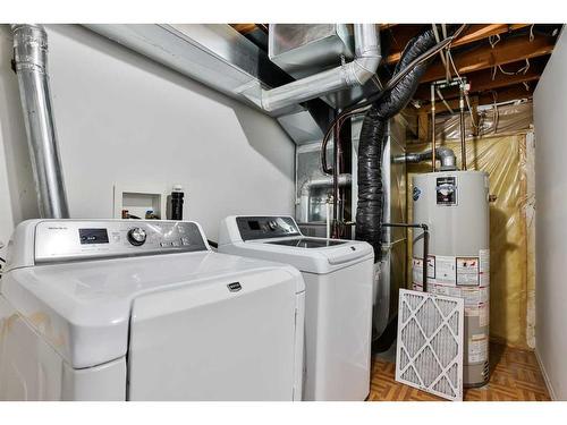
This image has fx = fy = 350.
### The black corrugated hose at x=377, y=143 width? Reply in plain English.
About 0.16 metres, judging by the image.

### The pleated air filter at x=430, y=343 width? Reply in plain English.
About 0.42 metres, judging by the image.

### I want to know how far the copper pipe at x=463, y=128 is from the pleated air filter at x=430, y=343. Reply in plain English.
About 1.58 metres apart.

### How much does the copper pipe at x=463, y=128 measure along its longest side? Reply in plain English.
About 0.64 metres, I think.

